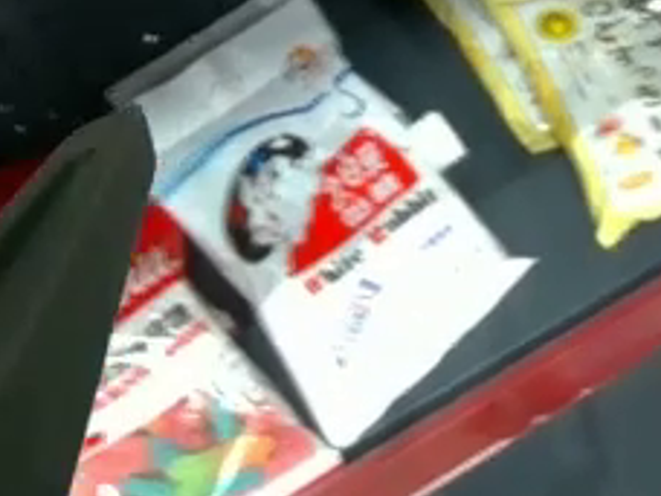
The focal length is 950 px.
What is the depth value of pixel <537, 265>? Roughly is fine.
51 centimetres
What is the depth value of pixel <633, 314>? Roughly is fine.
50 centimetres
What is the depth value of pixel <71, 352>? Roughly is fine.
10 centimetres
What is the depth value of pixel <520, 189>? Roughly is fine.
53 centimetres
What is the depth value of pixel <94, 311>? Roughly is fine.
11 centimetres
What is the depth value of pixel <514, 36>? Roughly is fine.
55 centimetres
